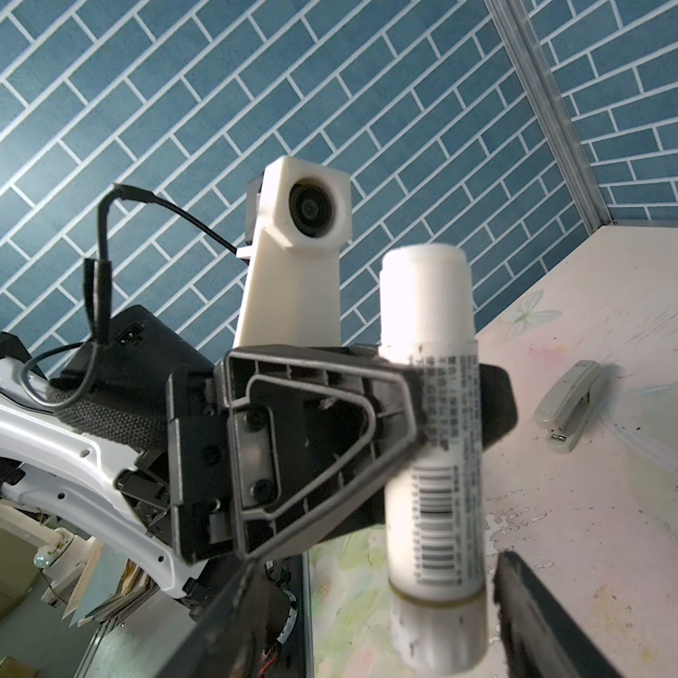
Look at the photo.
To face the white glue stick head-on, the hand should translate 14 mm right and 53 mm up.
